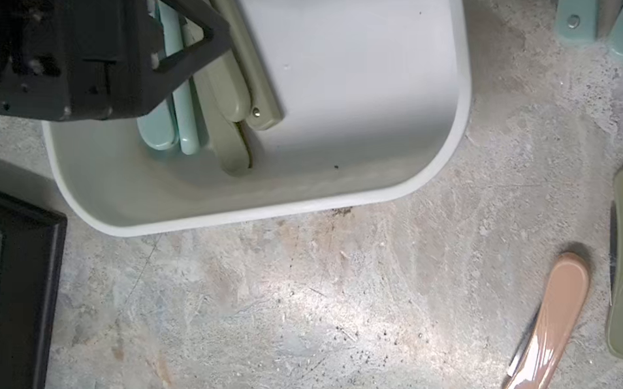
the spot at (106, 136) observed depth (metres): 0.30
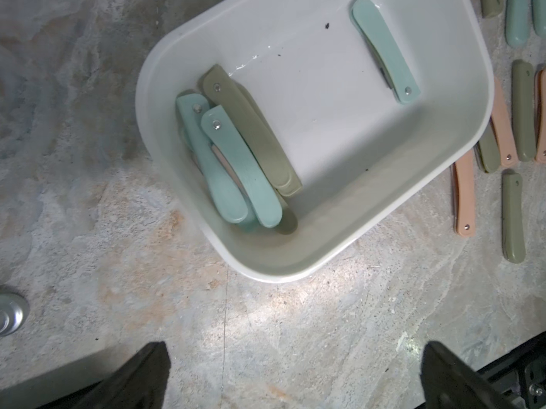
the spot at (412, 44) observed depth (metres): 0.24
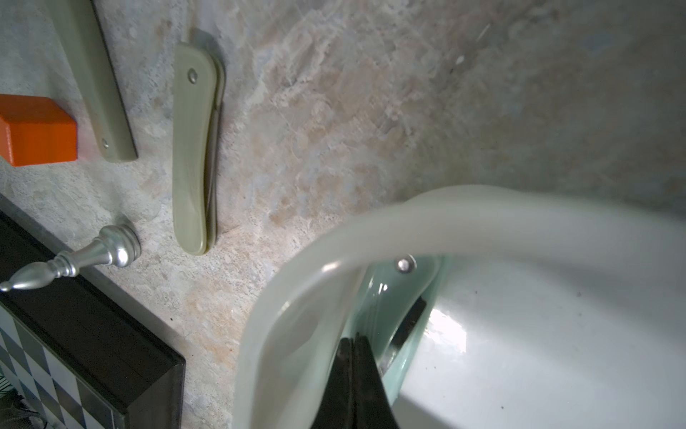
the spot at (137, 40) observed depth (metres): 0.11
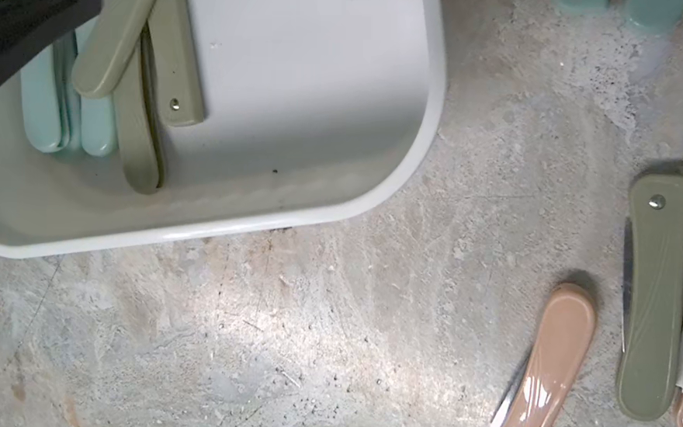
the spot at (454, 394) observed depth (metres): 0.26
